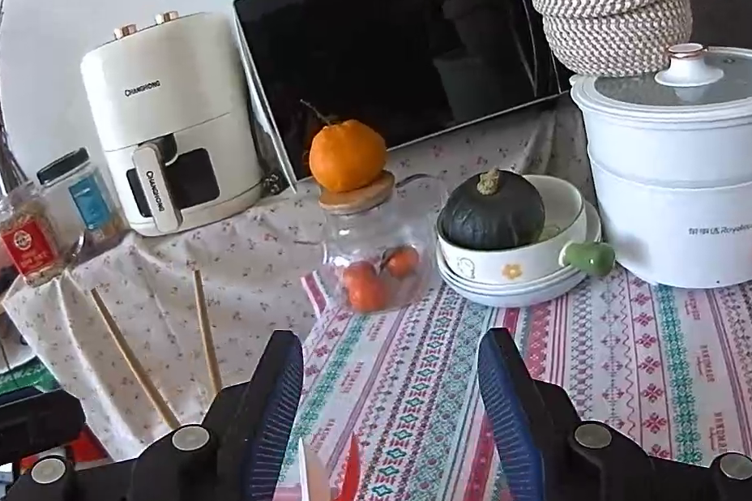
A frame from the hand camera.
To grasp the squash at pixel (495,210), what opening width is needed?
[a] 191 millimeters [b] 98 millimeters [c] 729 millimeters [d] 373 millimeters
b
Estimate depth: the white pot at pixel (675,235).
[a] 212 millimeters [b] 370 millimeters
b
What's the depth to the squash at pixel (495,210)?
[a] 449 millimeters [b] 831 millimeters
a
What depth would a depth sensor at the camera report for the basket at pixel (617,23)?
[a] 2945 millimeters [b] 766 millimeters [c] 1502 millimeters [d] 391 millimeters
d
